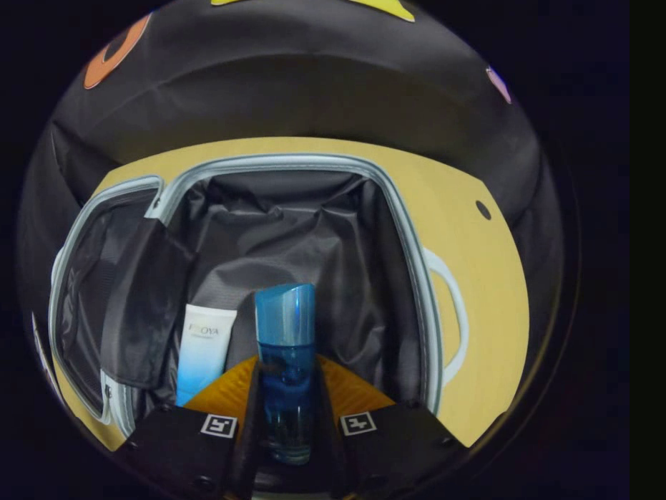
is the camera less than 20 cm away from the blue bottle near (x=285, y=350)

yes

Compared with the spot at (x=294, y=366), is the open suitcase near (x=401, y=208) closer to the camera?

no

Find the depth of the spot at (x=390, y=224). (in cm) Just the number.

26.0

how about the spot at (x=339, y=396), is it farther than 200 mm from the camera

no

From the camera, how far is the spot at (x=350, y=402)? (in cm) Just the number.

8.4

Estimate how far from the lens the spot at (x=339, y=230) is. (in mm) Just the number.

308

